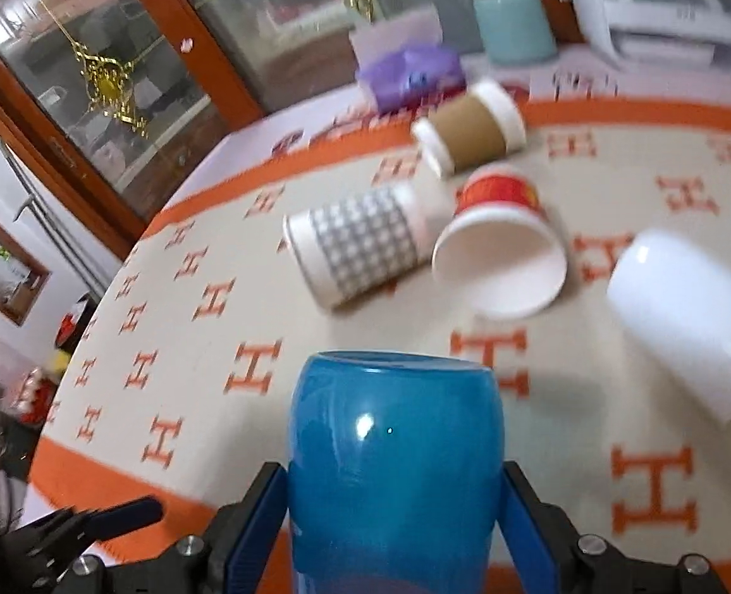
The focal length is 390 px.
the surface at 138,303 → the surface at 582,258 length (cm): 50.3
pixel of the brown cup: 471,128
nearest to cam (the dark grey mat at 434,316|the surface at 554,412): no dark grey mat in this image
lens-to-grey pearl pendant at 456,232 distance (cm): can't see any grey pearl pendant
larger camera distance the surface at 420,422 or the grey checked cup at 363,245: grey checked cup at 363,245
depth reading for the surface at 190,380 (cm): 30.5
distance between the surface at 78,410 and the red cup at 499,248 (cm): 50.3
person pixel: no person in this image
